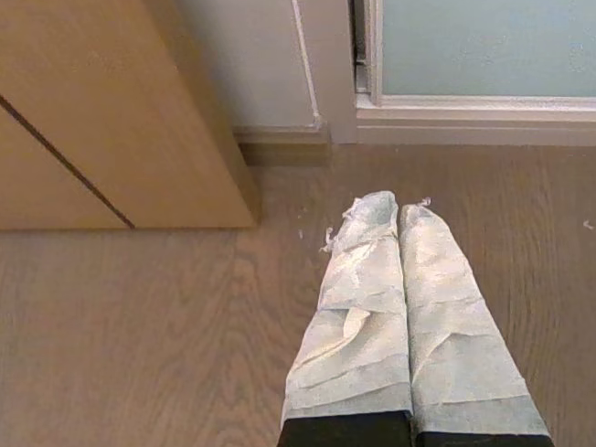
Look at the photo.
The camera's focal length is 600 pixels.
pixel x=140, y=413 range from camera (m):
0.72
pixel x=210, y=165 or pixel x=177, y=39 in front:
pixel x=177, y=39
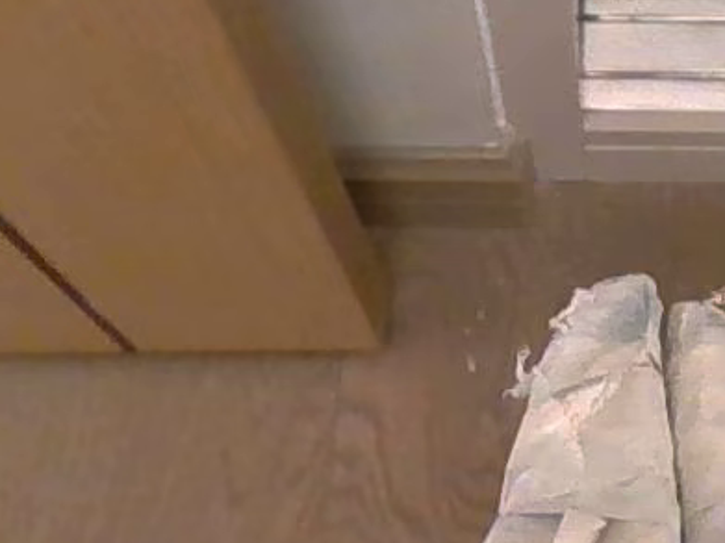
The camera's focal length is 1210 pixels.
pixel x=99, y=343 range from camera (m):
0.80
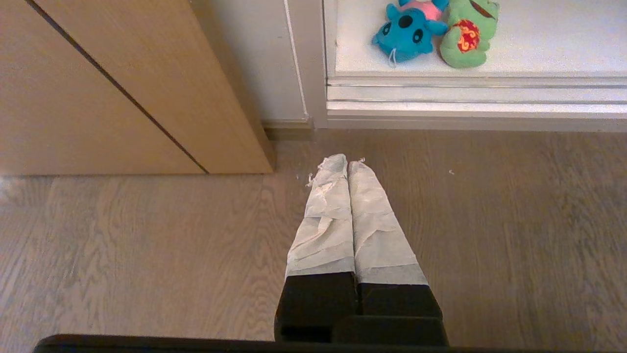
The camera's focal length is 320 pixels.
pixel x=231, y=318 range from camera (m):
0.68
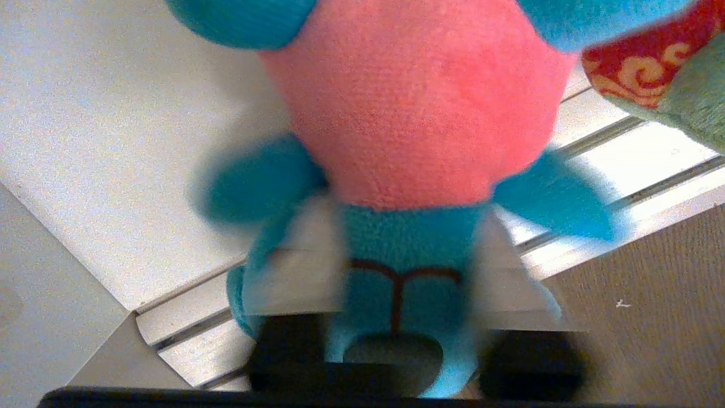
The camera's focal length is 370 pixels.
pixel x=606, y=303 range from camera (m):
0.37
